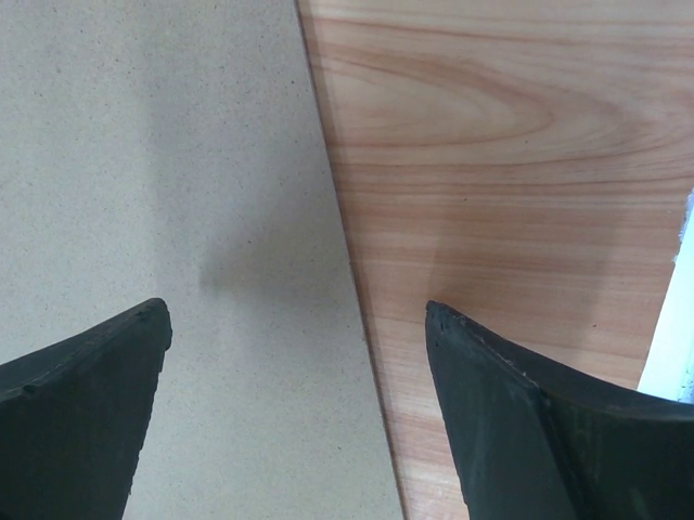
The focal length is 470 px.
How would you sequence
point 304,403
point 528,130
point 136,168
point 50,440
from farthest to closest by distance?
point 304,403, point 136,168, point 528,130, point 50,440

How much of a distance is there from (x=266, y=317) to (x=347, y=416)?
0.157ft

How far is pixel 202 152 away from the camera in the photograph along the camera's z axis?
0.482 feet

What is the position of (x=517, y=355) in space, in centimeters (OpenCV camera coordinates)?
(3.5, 2.0, 9.8)

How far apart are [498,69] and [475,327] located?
0.223 ft

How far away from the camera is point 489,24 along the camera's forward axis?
0.398ft

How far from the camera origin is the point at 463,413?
117mm

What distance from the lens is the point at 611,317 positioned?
14.2 cm

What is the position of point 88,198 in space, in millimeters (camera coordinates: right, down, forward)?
(-93, -22, 161)

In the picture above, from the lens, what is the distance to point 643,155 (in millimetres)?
126

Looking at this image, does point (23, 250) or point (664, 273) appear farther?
point (23, 250)

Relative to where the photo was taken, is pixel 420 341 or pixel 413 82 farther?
pixel 420 341

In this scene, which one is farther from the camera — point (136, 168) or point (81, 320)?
point (81, 320)

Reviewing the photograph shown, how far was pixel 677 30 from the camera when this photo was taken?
0.115m

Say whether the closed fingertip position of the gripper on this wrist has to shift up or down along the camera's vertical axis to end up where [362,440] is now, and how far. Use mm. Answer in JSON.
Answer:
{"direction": "down", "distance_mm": 50}

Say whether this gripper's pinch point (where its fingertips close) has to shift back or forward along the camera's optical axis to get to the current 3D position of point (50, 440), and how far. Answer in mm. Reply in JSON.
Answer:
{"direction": "back", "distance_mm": 69}

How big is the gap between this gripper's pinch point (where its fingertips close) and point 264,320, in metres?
0.022

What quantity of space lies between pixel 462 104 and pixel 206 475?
17.7 centimetres

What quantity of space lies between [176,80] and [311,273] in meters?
0.074

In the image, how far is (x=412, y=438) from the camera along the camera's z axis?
0.559ft

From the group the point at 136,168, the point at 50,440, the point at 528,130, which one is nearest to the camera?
the point at 50,440

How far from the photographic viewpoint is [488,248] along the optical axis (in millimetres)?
142

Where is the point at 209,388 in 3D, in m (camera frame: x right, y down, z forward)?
(-0.054, 0.051, 0.180)

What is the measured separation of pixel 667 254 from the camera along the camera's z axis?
0.133 m

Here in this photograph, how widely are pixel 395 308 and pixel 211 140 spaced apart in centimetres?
8.0

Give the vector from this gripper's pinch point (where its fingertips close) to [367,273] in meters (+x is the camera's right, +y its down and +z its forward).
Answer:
(0.022, -0.013, 0.003)

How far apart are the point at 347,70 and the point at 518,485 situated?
0.358 ft
